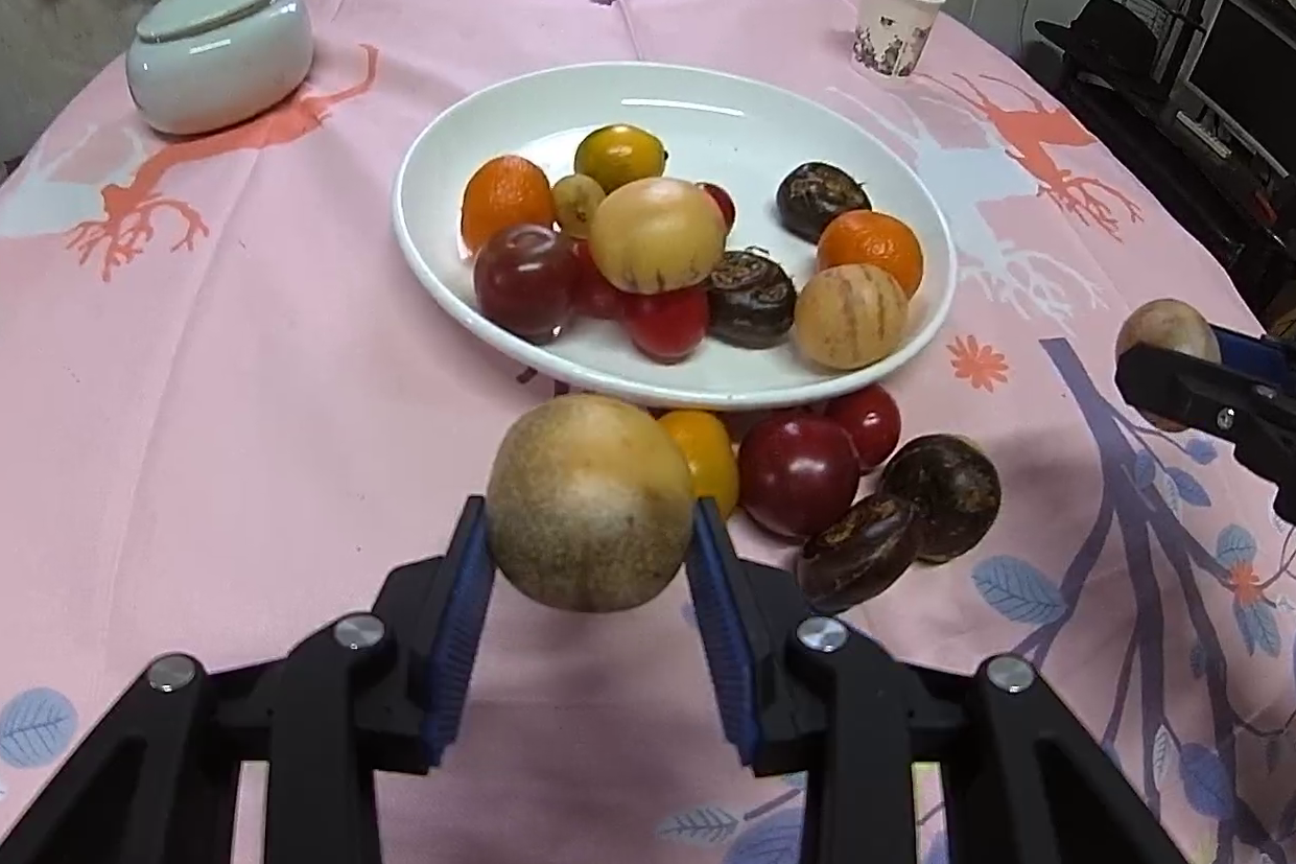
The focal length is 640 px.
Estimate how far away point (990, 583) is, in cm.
18.8
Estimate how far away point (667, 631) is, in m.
0.18
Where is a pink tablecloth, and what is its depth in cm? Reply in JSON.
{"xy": [191, 416], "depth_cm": 21.2}
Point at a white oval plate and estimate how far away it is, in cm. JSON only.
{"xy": [692, 101], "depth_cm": 35.8}
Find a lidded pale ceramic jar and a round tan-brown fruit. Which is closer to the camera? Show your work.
Lidded pale ceramic jar: at (220, 50), depth ≈ 31.9 cm
Round tan-brown fruit: at (588, 506), depth ≈ 10.2 cm
Depths: 10.2 < 31.9
Closer: round tan-brown fruit
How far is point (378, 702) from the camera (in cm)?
6.8
